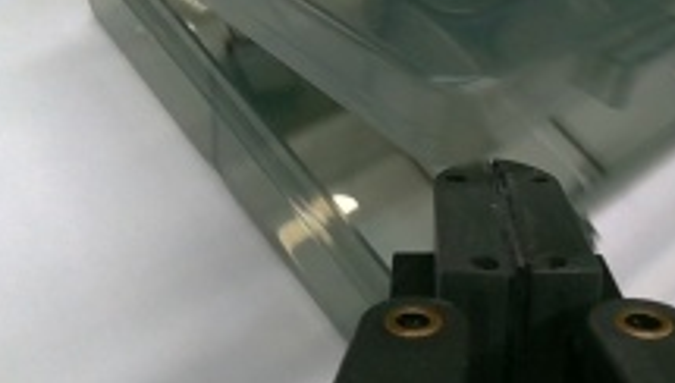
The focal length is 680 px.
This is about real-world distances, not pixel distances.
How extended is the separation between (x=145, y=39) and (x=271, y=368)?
8.1cm

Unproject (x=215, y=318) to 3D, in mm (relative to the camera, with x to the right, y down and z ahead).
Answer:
(-26, 28, 154)

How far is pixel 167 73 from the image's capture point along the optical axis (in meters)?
0.165

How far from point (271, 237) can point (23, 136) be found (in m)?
0.063

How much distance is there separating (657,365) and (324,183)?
0.119m

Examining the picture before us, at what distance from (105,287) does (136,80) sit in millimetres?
59

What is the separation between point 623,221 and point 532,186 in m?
0.101

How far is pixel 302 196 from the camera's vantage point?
0.116 metres

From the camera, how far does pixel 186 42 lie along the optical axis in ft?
0.428

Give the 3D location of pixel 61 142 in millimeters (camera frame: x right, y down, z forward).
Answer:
(-64, -11, 173)

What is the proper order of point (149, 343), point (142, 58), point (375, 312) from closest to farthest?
1. point (375, 312)
2. point (149, 343)
3. point (142, 58)

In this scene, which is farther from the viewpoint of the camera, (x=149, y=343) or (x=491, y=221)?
(x=149, y=343)

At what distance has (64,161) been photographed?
6.70 inches

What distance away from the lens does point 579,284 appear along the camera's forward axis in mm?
77

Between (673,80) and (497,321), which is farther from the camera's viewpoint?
(673,80)

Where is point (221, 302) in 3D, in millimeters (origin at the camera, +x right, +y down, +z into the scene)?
(-25, 25, 156)

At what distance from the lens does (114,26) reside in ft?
0.601

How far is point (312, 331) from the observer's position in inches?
6.10

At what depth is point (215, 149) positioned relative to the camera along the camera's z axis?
0.165 meters

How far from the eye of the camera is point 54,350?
0.146m

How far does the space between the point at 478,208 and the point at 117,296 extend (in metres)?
0.091

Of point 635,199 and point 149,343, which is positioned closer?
point 149,343

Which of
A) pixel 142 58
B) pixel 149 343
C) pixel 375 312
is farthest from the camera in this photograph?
pixel 142 58
